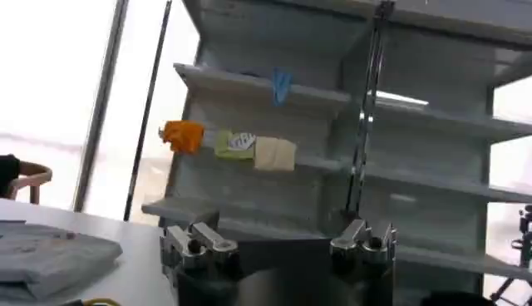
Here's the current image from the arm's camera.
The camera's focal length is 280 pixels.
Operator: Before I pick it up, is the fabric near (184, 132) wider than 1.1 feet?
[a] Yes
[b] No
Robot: [b]
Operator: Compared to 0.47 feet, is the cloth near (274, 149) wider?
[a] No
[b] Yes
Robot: [b]
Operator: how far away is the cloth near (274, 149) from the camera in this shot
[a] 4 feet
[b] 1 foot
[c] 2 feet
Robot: [a]
